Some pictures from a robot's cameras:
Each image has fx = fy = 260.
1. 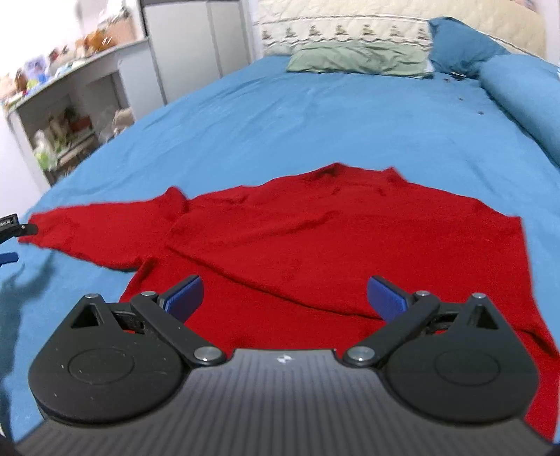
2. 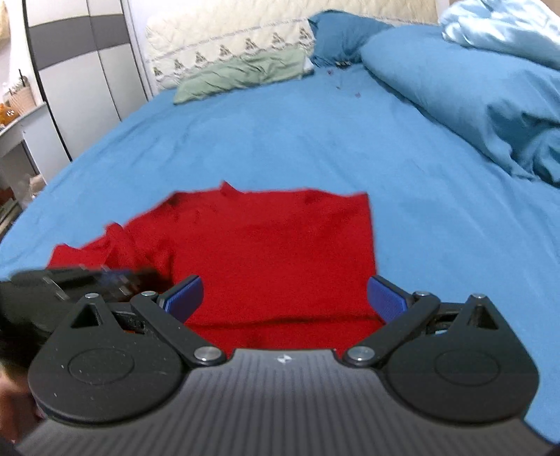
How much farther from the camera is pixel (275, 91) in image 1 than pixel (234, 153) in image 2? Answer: 27.8 centimeters
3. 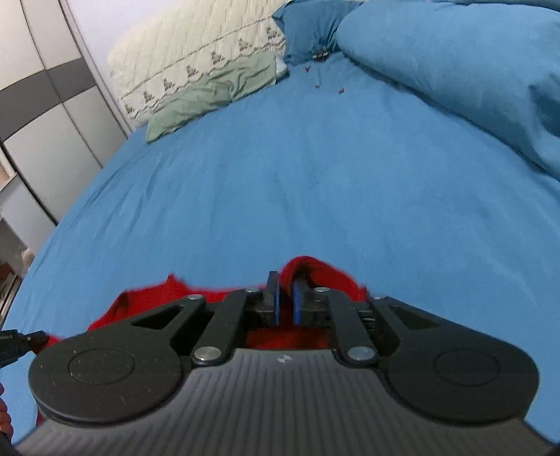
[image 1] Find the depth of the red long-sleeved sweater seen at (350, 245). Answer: 25.8 centimeters
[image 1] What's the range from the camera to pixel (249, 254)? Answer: 26.4 centimeters
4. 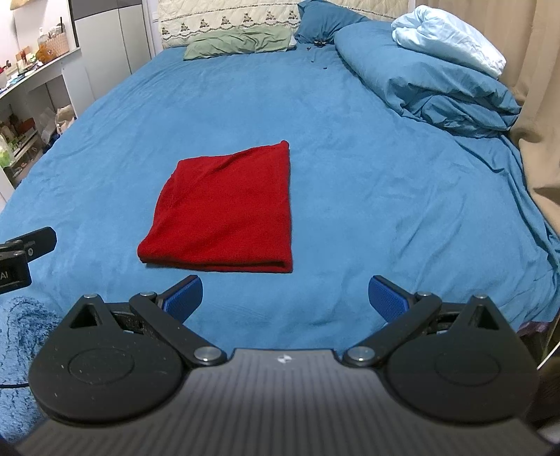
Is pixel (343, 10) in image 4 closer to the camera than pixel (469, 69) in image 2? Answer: no
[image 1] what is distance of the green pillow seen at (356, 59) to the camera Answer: 88.5 centimeters
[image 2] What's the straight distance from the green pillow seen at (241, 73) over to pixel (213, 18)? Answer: 56.7 centimeters
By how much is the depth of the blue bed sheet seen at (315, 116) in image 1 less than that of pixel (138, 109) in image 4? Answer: 21.8 centimeters
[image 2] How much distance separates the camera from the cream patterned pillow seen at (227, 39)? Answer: 114.5 centimeters
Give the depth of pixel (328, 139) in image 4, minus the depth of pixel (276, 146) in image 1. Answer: 14.4 centimeters
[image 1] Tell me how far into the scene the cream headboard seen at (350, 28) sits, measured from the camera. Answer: 106.7 centimeters
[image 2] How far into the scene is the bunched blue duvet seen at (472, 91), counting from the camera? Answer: 30.6 centimeters
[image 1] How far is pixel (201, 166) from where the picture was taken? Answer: 43.8 centimeters
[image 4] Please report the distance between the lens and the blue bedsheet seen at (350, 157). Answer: 54.8 centimeters
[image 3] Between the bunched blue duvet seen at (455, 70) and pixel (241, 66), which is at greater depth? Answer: pixel (241, 66)
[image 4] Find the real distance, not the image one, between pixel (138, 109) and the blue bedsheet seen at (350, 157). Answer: 75.2 centimeters
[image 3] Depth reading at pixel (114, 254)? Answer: 37.5 centimeters
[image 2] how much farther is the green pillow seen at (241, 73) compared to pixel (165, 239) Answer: 64.2 centimeters
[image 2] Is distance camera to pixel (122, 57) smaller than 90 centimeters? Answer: no
